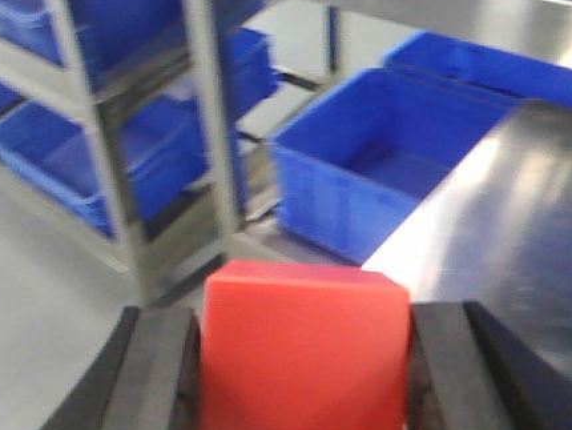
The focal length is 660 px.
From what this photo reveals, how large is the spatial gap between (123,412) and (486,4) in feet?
1.938

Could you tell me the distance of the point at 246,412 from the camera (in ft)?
0.368

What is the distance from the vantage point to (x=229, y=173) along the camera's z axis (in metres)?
1.002

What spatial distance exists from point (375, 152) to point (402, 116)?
0.088 meters

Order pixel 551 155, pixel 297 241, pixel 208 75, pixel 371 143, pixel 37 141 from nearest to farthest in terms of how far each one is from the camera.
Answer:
pixel 551 155 → pixel 208 75 → pixel 297 241 → pixel 371 143 → pixel 37 141

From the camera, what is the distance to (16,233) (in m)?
1.689

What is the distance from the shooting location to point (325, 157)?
1.152 meters

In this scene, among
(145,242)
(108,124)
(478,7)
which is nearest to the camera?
(478,7)

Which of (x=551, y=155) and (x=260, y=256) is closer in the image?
(x=551, y=155)

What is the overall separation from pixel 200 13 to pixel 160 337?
0.792 m

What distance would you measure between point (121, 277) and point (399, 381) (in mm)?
1502

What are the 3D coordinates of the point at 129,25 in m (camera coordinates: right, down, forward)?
(-0.283, -0.343, 1.175)

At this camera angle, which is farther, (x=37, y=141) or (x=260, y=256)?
(x=37, y=141)

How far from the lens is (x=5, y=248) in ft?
5.403

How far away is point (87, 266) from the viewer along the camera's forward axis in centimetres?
158.9

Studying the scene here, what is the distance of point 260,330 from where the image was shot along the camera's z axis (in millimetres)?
109

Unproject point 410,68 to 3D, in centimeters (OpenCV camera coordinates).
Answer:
(22.6, -26.6, 117.3)

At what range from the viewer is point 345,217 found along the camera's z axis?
998 millimetres

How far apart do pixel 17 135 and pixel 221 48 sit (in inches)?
34.48

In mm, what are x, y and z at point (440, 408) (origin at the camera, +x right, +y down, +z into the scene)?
(21, 26, 90)

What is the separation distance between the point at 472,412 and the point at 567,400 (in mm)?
12

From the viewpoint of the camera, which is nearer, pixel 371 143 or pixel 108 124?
pixel 108 124

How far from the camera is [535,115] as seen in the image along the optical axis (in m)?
0.605
